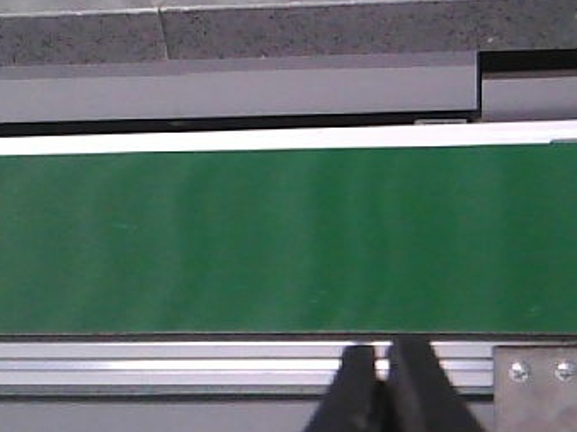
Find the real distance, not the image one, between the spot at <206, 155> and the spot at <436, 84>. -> 0.221 m
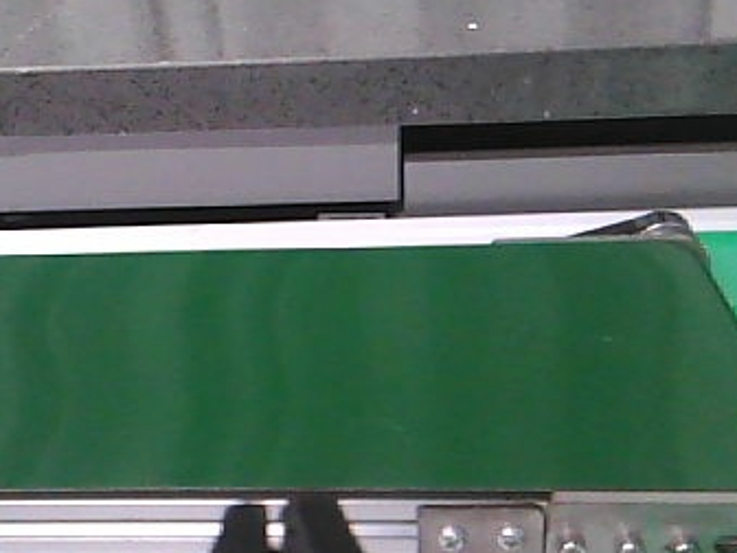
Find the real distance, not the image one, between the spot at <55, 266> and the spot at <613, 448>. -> 0.223 m
